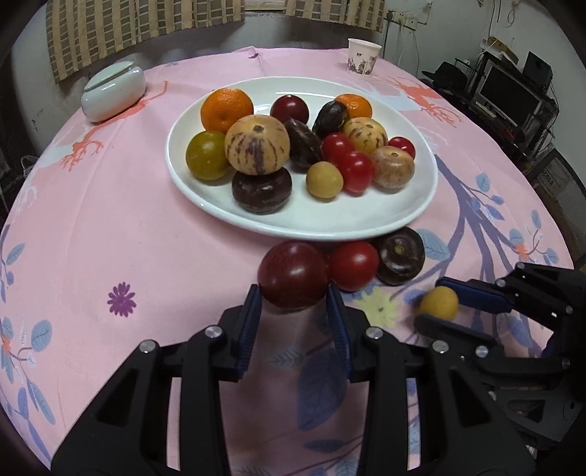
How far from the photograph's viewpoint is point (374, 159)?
0.550 ft

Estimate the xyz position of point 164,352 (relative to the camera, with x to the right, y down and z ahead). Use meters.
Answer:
(-0.050, 0.047, 0.068)

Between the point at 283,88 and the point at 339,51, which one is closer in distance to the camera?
the point at 283,88

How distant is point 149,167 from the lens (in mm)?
187

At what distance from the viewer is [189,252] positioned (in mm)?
144

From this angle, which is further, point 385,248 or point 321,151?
point 321,151

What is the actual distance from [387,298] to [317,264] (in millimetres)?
62

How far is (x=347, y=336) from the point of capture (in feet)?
0.26

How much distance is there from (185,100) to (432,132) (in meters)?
0.38

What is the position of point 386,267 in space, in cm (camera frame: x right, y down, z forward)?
(6.0, 2.2, 13.3)

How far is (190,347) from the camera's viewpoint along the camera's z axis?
0.216 ft

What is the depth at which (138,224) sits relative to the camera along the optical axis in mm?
152

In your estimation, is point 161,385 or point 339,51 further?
point 339,51

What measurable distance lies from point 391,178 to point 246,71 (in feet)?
1.16

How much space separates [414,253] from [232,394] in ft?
0.47

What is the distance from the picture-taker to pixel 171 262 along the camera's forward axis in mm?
138

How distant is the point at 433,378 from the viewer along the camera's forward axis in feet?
0.17

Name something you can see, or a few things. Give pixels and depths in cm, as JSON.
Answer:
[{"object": "small yellow fruit", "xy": [438, 303], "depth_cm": 10.7}, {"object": "red tomato", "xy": [353, 266], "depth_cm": 12.3}, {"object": "paper cup", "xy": [363, 56], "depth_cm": 33.5}, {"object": "dark red plum", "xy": [293, 275], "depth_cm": 10.9}, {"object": "pink patterned cloth", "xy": [128, 238], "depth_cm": 14.4}, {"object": "dark purple flat fruit", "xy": [400, 259], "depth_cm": 13.4}]
